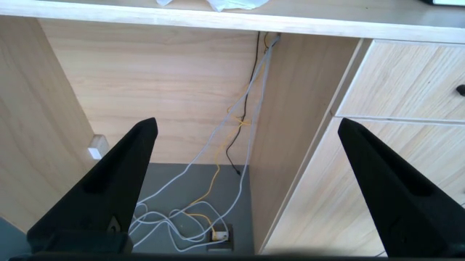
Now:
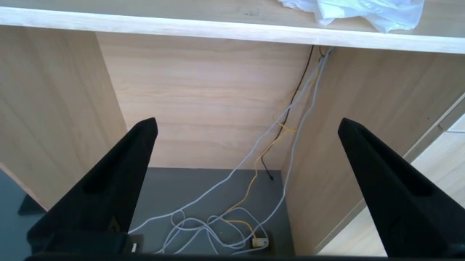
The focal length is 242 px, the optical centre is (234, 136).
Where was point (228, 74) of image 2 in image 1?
[179, 67]
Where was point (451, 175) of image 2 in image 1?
hidden
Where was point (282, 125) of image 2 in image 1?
[242, 119]
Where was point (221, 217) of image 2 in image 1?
[184, 211]
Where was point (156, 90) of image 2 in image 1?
[111, 84]
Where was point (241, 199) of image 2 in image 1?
[205, 193]
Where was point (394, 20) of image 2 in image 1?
out of view
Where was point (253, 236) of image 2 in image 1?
[212, 230]
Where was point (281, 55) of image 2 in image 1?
[229, 47]
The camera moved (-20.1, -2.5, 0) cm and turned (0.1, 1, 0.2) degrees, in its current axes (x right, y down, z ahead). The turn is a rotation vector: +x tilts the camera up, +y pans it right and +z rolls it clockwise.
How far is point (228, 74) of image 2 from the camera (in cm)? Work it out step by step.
In image 1: (179, 67)
Lens distortion: small
With the camera's turn undone = (179, 67) rotated by (-0.1, -1, -0.2) degrees = (174, 67)
Parallax in x = 174 - 228 = -54 px
Pixels from centre = 174 - 234 = -60 px
Depth = (focal length * move right - pixels from centre * move ahead) / parallax = (242 * (-20.1) - (-60) * 0) / (-54) = (-4864.2 - 0) / (-54) = -4864.2 / (-54) = 90.1 cm
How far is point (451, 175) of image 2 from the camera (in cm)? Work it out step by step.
In image 1: hidden, so can't triangulate
Estimated depth ≈ 50.5 cm
